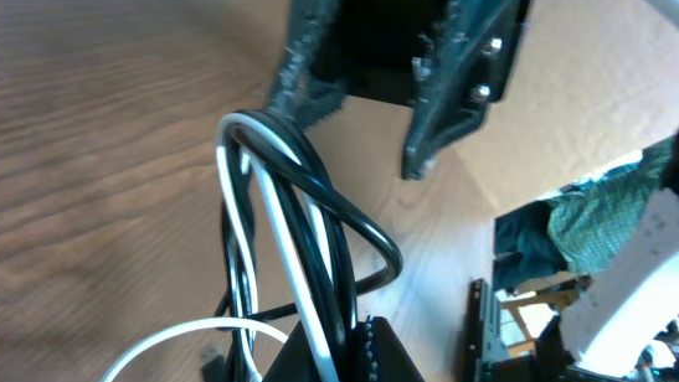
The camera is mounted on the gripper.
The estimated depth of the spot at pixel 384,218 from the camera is 54.8 cm.
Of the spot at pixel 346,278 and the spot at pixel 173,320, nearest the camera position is the spot at pixel 346,278.
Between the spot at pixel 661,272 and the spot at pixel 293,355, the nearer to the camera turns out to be the spot at pixel 293,355.
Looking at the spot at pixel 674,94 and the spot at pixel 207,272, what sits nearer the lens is the spot at pixel 207,272.
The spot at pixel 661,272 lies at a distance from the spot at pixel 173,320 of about 37.0 cm.
